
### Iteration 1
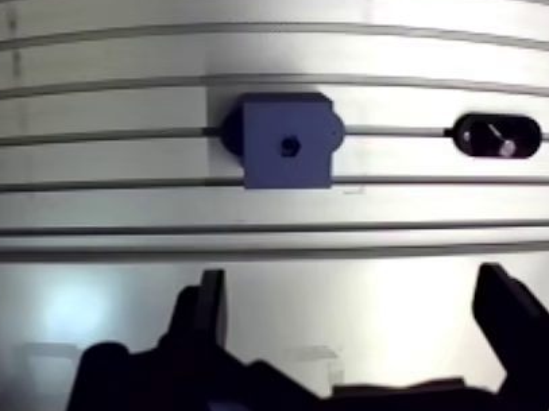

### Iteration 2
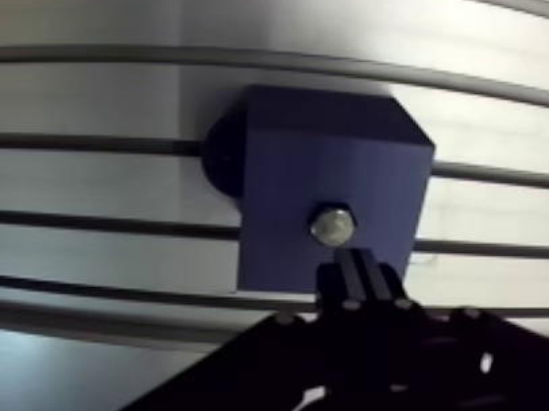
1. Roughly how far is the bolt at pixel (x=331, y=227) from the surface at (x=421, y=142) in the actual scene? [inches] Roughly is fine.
It comes to 2 inches.
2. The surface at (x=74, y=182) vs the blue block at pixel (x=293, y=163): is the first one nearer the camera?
no
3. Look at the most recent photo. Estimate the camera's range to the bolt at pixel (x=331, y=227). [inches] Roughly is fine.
Its depth is about 8 inches.
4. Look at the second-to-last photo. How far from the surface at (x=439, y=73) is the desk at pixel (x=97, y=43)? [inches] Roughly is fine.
~13 inches
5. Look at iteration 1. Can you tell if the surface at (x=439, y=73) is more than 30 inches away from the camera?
no
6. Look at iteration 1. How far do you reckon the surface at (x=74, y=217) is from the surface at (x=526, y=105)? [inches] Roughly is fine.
Around 19 inches.
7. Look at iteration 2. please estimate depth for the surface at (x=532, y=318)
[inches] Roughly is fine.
Maybe 13 inches.
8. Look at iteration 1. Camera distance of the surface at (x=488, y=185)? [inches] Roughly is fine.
I'd estimate 21 inches.
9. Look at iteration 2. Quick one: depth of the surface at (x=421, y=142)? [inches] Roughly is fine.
Depth: 8 inches.
